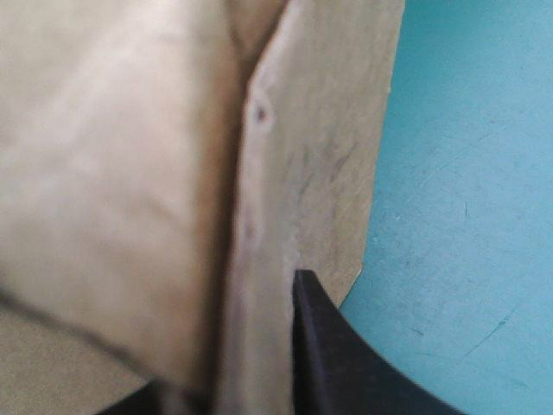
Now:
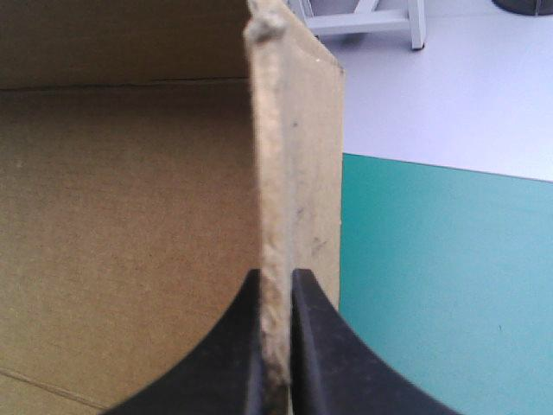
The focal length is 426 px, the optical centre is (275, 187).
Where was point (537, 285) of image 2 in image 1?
out of view
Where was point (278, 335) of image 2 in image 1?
moved
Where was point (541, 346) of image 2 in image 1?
out of view
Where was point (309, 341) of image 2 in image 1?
on the gripper
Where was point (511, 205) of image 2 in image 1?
out of view
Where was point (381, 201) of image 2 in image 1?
out of view
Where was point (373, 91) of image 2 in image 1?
out of view
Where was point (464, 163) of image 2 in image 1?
out of view
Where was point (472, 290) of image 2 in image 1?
out of view
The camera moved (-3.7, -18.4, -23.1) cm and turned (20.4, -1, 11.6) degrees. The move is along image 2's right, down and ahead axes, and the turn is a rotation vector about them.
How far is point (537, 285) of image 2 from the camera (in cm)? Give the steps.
In image 1: out of view, so can't triangulate
Depth by eye ~ 47.7 cm
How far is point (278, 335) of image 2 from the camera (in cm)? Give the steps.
In image 1: it moved, so can't triangulate
Depth by eye ~ 9.3 cm
